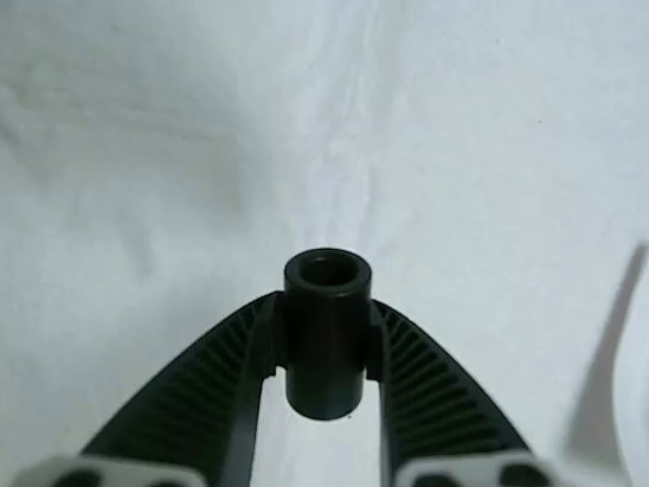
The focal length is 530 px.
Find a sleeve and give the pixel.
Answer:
(328,279)

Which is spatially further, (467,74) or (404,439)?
(467,74)

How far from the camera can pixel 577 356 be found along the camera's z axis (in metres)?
0.19

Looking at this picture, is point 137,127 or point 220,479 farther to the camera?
point 137,127

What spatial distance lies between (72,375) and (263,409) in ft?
0.21

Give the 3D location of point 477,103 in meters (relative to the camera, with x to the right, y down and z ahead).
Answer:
(0.048, -0.044, 0.167)

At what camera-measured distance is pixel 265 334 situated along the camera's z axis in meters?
0.12

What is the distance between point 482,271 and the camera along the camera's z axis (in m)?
0.18

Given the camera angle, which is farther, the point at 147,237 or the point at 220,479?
the point at 147,237

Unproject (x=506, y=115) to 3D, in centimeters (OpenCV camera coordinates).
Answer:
(5.8, -4.1, 16.8)

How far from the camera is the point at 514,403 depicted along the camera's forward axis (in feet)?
0.64

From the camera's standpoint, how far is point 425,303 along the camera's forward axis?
0.601 ft

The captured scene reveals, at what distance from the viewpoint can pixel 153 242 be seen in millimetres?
174

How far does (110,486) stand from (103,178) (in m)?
0.12

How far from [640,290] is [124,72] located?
0.598ft

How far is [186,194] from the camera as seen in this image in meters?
0.17

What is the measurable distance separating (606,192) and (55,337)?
18.9 cm

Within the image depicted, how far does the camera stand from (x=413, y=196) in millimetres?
174
